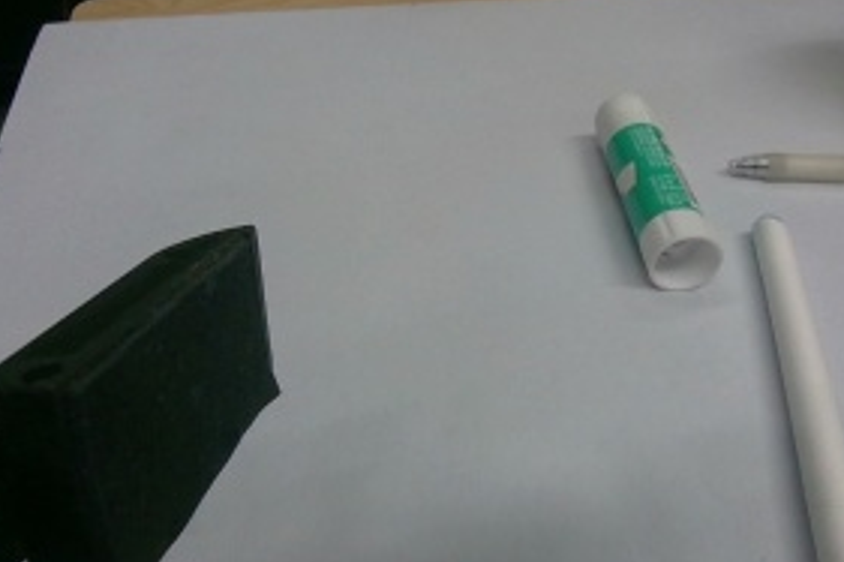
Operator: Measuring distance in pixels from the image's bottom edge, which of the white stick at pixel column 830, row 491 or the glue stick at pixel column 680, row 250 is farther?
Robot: The glue stick.
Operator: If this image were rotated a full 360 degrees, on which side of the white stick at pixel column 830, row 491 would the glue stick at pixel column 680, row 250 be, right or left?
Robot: Left.
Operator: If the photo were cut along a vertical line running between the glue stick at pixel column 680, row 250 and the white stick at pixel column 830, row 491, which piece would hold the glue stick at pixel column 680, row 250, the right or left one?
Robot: Left.
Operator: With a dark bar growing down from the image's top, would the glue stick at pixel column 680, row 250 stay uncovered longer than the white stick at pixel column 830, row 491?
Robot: No.
